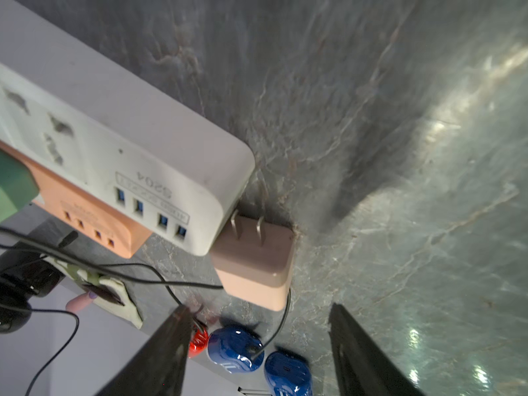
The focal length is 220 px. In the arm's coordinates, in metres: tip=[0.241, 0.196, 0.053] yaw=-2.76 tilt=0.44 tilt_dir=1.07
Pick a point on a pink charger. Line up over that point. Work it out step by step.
Pink charger: at (255, 264)
Going straight down, the gripper lands at: (272, 279)
Error right in the image ≈ -0.010 m
Error up in the image ≈ 0.004 m
Image right, in the arm's axes = (cos(yaw), sin(yaw)) = (cos(-2.76), sin(-2.76)) = (-0.928, -0.372)
Image up, in the arm's axes = (-sin(yaw), cos(yaw)) = (0.372, -0.928)
Move = error right · image right + error up · image up = -0.010 · (-0.928, -0.372) + 0.004 · (0.372, -0.928) = (0.011, 0.000) m
Target = tip + move = (0.241, 0.196) + (0.011, 0.000) = (0.252, 0.196) m
Length of the move = √(0.011² + 0.000²) = 0.011 m
Lined up already (within 0.02 m)? 0.011 < 0.02, so yes
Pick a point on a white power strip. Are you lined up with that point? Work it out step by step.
White power strip: at (132, 161)
Going straight down, the gripper lands at: (272, 279)
Error right in the image ≈ -0.056 m
Error up in the image ≈ 0.055 m
Image right, in the arm's axes = (cos(yaw), sin(yaw)) = (cos(-2.76), sin(-2.76)) = (-0.928, -0.372)
Image up, in the arm's axes = (-sin(yaw), cos(yaw)) = (0.372, -0.928)
Move = error right · image right + error up · image up = -0.056 · (-0.928, -0.372) + 0.055 · (0.372, -0.928) = (0.072, -0.030) m
Target = tip + move = (0.241, 0.196) + (0.072, -0.030) = (0.313, 0.166) m
Length of the move = √(0.072² + (-0.030)²) = 0.078 m
Lined up (within 0.02 m)? 0.078 ≥ 0.02, so no
